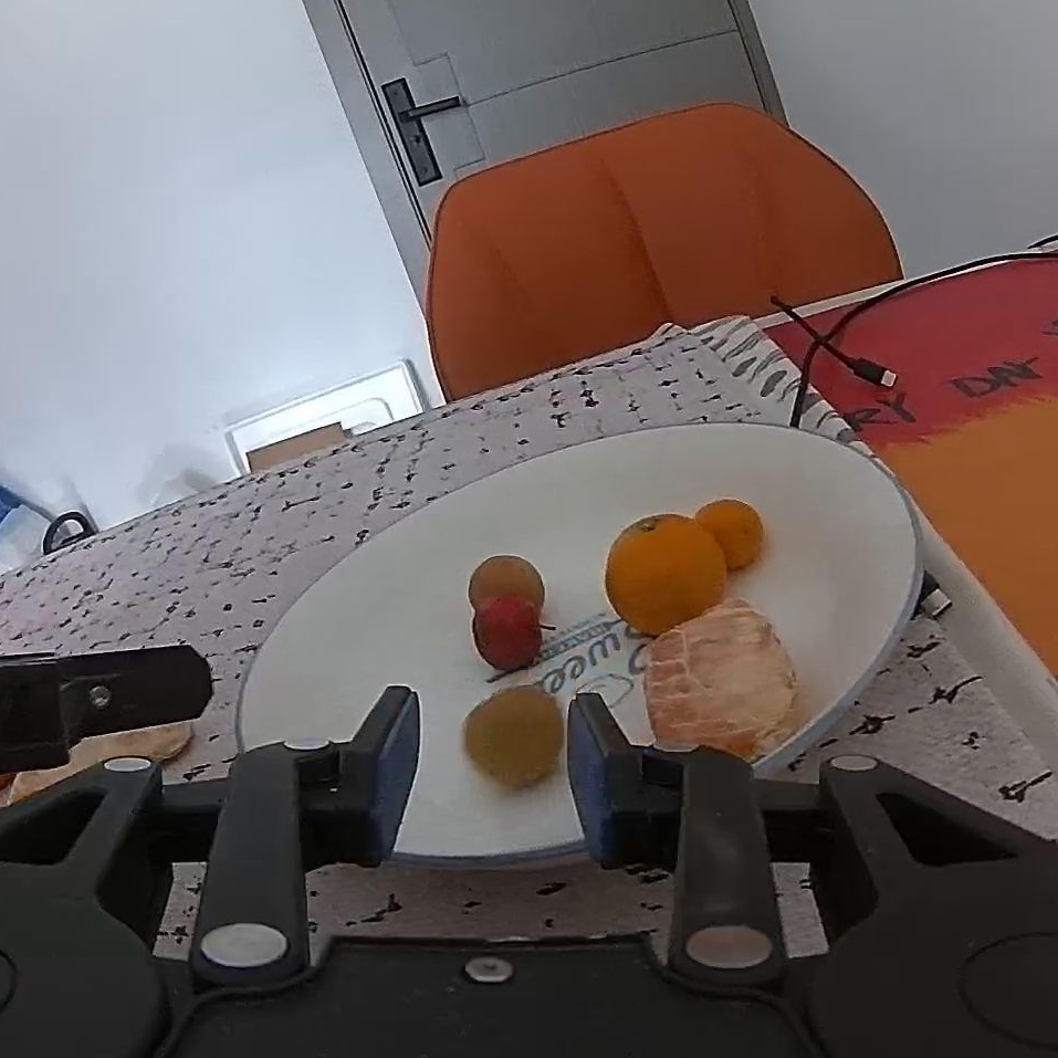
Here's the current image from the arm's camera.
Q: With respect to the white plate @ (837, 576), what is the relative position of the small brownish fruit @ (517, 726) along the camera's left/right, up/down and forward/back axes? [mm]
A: 90 millimeters left, 40 millimeters down, 2 millimeters forward
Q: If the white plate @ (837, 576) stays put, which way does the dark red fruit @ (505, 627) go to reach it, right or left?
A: right
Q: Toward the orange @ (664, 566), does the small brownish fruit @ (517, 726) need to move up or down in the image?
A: up
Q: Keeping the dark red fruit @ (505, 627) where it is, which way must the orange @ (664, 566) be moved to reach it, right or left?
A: left
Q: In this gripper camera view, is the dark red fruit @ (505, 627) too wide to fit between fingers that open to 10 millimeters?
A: yep
